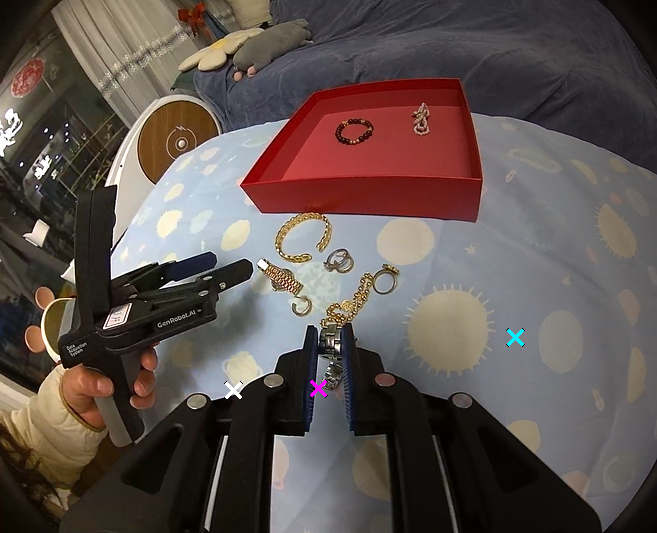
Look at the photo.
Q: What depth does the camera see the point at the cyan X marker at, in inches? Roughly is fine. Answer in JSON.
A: {"estimate_in": 5}
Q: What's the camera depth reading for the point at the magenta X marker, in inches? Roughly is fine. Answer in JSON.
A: {"estimate_in": 7}
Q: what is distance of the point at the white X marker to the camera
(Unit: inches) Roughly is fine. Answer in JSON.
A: {"estimate_in": 8}
